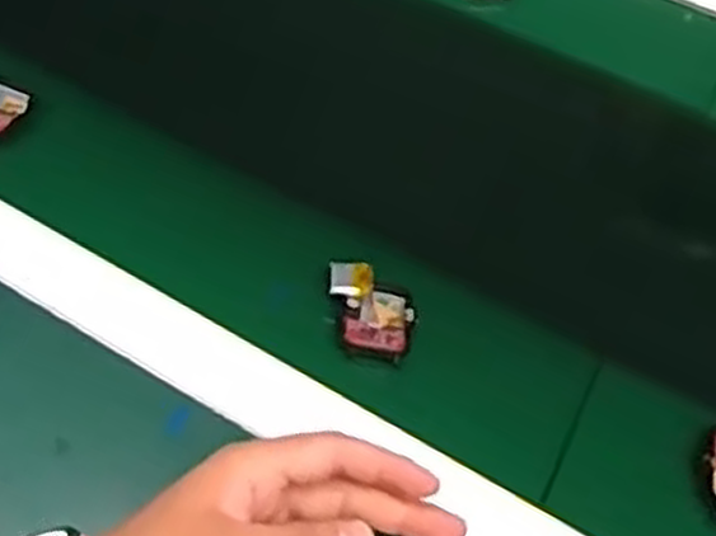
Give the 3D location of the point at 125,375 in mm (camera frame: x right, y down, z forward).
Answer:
(-118, 53, 481)

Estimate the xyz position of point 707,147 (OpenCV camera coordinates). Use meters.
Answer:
(0.322, -0.119, 1.025)

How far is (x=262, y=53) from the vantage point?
80.4cm

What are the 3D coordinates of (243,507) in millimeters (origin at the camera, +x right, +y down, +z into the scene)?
(-48, 93, 393)

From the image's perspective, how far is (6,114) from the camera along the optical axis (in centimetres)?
54.4

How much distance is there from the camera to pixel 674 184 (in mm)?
1045

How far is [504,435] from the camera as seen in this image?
507 mm

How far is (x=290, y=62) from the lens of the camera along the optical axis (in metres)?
0.818

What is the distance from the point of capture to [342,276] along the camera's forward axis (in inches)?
20.61

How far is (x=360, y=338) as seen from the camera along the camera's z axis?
0.513 m

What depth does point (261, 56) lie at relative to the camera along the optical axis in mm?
804

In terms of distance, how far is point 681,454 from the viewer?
525 millimetres
